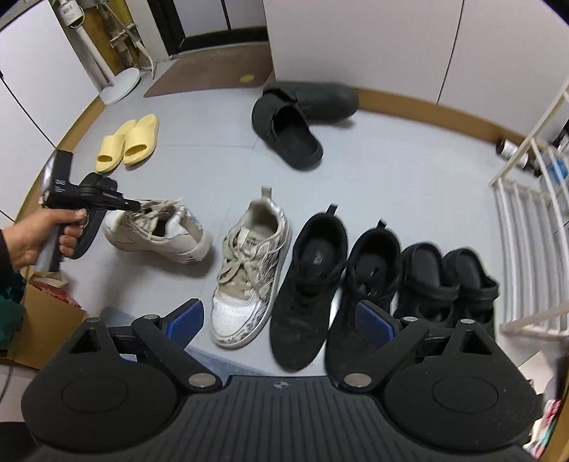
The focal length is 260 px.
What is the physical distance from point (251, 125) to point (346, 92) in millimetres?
297

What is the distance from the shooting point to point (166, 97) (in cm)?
89.7

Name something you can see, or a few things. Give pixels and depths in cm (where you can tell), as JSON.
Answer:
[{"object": "white wire rack", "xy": [526, 220]}, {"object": "matching sneaker", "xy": [248, 269], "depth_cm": 44.5}, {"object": "white cabinets", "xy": [355, 38], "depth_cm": 50.3}]

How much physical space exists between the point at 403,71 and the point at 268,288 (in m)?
0.648

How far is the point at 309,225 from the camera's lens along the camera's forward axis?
47.5 cm

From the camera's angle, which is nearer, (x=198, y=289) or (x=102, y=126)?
(x=198, y=289)

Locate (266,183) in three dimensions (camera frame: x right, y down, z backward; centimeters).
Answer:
(-4.1, -13.9, -63.5)

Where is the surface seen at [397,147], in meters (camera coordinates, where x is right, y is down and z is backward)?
(0.319, -0.259, -0.652)

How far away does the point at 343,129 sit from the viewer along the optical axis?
69.6 centimetres

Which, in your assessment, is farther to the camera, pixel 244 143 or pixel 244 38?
pixel 244 38

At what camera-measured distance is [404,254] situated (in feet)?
1.597

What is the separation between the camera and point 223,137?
732 millimetres

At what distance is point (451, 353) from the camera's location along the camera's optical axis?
0.061 m

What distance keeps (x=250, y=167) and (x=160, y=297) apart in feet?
1.277

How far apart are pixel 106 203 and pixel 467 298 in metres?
0.626

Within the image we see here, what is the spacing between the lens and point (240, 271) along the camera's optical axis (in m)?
0.454

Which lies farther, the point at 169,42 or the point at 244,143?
the point at 169,42

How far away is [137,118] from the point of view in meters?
0.862
